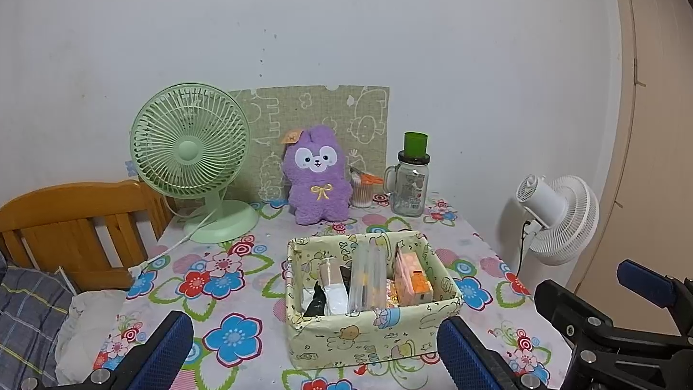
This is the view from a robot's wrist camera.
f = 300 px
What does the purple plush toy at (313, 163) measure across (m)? It's about 0.120 m across.
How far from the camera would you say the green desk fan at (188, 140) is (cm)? Around 43.4 cm.
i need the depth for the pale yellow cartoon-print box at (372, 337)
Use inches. Roughly 11.6 in from the viewpoint.
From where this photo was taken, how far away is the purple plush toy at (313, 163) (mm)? Close to 616 mm.
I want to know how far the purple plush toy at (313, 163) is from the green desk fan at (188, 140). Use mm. About 273 mm.
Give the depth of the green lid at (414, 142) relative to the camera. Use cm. The depth is 57.8 cm.
